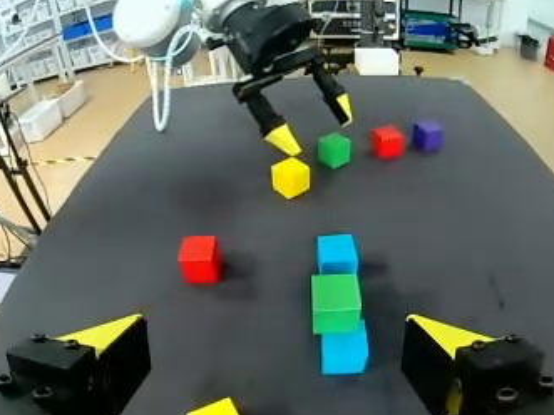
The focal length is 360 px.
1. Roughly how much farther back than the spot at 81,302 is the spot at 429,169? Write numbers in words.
twelve centimetres
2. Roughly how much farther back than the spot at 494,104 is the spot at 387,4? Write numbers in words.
ninety-one centimetres
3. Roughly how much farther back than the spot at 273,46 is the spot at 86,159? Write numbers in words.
one hundred seventy-eight centimetres
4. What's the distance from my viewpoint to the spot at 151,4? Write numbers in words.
thirty-five centimetres
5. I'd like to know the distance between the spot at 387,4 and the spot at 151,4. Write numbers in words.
three hundred seventy-seven centimetres
